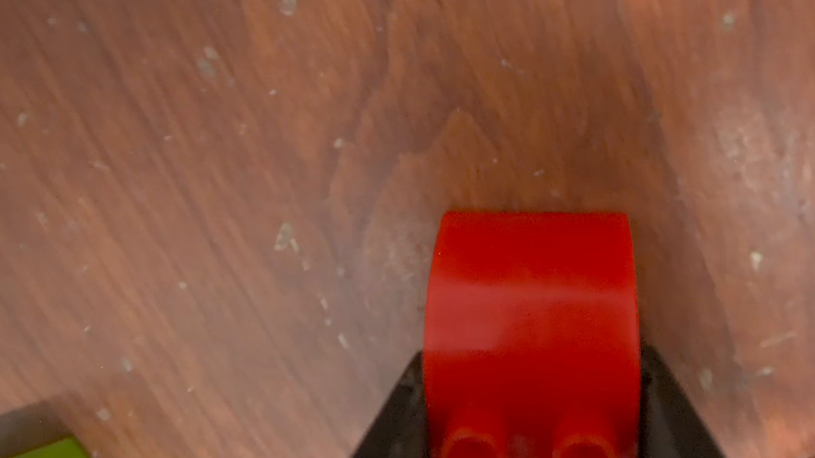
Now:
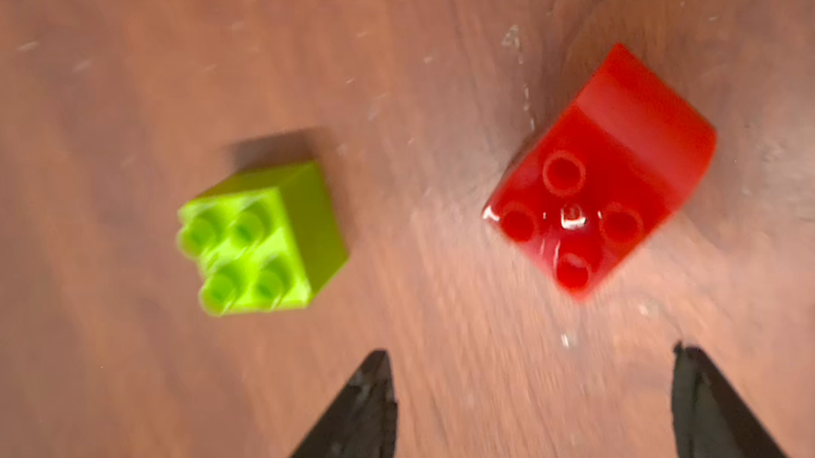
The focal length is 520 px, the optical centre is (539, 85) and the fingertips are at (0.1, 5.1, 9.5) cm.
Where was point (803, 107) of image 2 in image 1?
[677, 262]
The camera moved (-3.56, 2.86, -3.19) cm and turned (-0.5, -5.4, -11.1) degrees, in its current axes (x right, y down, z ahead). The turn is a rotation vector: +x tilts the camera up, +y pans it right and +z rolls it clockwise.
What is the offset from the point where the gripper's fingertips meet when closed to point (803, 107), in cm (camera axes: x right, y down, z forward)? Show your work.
In image 1: (677, 262)
Lens distortion: small
With the camera's turn undone = (677, 262) rotated by (0.5, 5.4, 11.1) degrees = (692, 290)
Parallax in y = 290 − 107 = 183 px
Pixels from centre = 290 − 85 = 205 px
Depth = (focal length × move down − pixels from centre × move ahead) ÷ parallax = (520 × 2.86 − 205 × (-3.19)) ÷ 183 = (1487.2 − (-653.95)) ÷ 183 = 2141.15 ÷ 183 = 11.7 cm
Right of the camera = (x − centre x) × depth ÷ focal length = (803 − 539) × 11.7 ÷ 520 = 5.9 cm
Down from the camera = (y − centre y) × depth ÷ focal length = (107 − 85) × 11.7 ÷ 520 = 0.5 cm
From the fingertips = (right, down, depth) − fingertips = (5.9, 0.5, 11.7) − (0.1, 5.1, 9.5) = (5.8, -4.6, 2.2) cm
Between the fingers? no
